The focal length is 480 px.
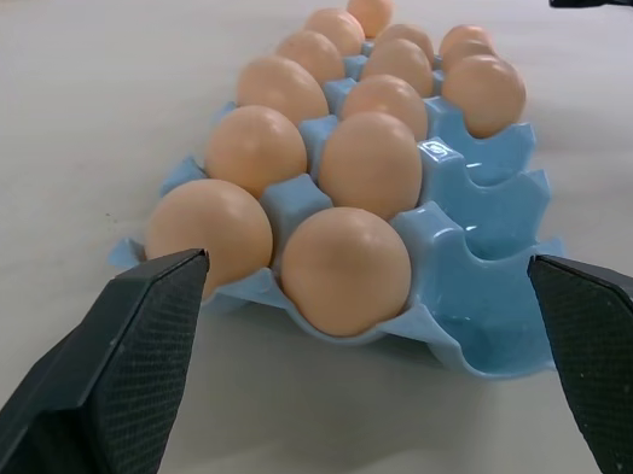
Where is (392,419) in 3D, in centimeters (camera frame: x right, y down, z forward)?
(2.0, 4.9, 12.6)

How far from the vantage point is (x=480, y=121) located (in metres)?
0.204

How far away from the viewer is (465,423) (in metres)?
0.126

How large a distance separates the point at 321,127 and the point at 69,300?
0.330ft

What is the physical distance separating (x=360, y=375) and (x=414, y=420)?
19 millimetres

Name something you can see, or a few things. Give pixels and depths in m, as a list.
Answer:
- carton (482, 310): 0.139 m

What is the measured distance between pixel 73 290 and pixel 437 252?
0.111 m

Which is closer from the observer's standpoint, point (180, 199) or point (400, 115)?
point (180, 199)

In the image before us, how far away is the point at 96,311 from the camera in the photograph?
69 mm

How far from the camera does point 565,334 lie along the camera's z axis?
8.6 cm

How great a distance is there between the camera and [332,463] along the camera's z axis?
0.115 m

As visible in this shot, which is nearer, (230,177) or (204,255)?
(204,255)

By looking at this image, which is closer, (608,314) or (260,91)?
(608,314)

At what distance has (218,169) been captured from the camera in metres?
0.150

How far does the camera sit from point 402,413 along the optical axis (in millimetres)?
128

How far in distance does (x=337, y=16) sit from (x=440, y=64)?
0.064 m

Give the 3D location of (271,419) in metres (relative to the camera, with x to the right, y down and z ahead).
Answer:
(-0.012, 0.047, 0.123)

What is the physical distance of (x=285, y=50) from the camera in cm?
21.2
